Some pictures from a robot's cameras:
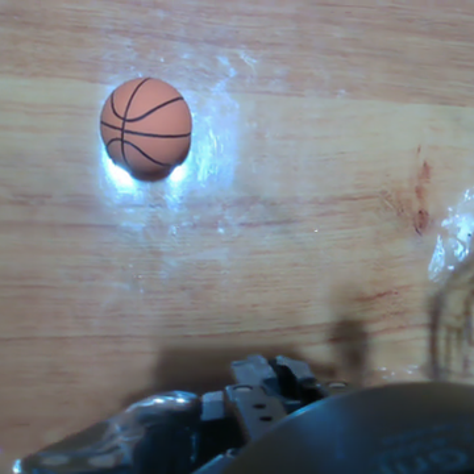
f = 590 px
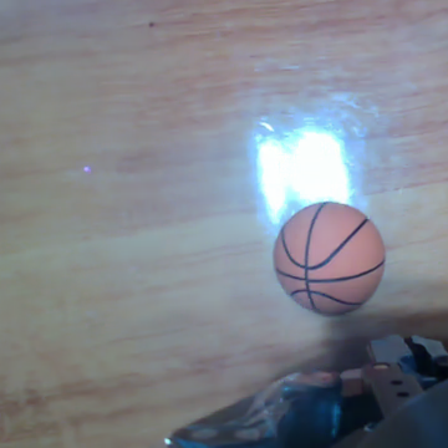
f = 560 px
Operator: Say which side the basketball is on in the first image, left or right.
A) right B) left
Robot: B) left
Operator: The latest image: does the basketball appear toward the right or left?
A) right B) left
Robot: A) right
